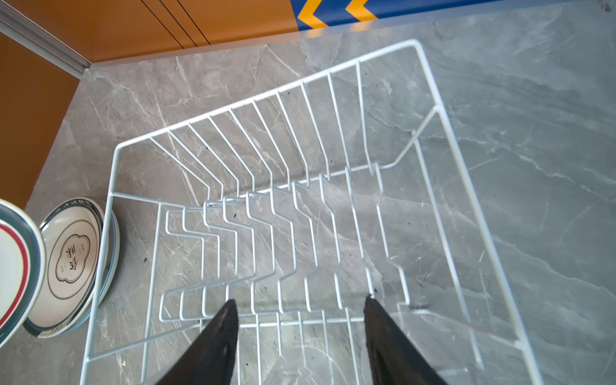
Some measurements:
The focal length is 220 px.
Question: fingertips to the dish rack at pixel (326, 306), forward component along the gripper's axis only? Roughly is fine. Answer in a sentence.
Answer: Only counting the approach direction, the dish rack at pixel (326, 306) is forward of the fingertip plane by 10 cm.

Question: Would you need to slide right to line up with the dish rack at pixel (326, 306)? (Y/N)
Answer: Y

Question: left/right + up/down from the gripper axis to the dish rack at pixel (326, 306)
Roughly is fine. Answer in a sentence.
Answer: Aligning the claw with the dish rack at pixel (326, 306) in the gripper's own frame takes 3 cm right and 14 cm down.

